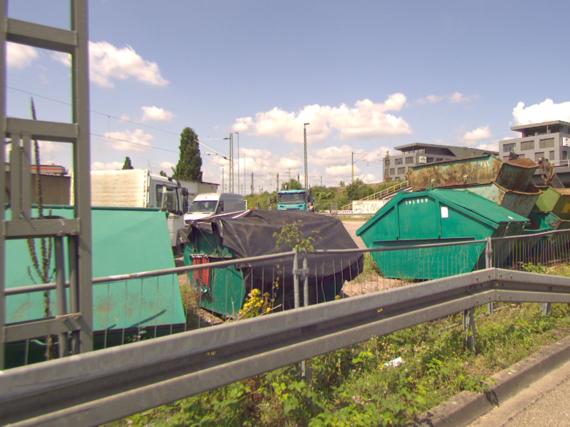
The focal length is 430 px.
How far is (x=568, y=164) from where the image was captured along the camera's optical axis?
56398 millimetres

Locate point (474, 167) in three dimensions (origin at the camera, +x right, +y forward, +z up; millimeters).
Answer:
(4759, 10396, 1114)

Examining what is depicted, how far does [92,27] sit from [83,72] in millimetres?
205

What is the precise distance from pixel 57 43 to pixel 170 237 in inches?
97.1

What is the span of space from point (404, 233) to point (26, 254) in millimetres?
7481

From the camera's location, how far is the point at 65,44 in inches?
76.7

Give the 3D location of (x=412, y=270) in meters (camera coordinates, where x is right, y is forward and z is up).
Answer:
(2.81, 9.21, -1.20)

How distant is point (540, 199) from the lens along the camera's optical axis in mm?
11420

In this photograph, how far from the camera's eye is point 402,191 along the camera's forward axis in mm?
9382

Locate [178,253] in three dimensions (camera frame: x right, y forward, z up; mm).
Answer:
(-976, 4061, -357)

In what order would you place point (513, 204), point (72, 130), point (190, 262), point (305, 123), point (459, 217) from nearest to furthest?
1. point (72, 130)
2. point (190, 262)
3. point (459, 217)
4. point (513, 204)
5. point (305, 123)

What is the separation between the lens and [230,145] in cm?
3512

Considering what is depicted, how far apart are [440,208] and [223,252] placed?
15.9 ft

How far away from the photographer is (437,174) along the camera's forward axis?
1137cm

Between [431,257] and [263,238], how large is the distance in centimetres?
457

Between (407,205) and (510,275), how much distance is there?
309 centimetres

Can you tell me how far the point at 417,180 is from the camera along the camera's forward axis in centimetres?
1198

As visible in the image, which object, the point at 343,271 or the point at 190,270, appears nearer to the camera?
the point at 190,270

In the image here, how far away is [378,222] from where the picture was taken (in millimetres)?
9896

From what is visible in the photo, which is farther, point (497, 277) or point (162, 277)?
point (162, 277)

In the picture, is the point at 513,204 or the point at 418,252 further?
the point at 513,204

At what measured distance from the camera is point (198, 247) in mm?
7080

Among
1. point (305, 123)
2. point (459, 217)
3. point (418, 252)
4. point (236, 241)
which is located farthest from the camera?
point (305, 123)
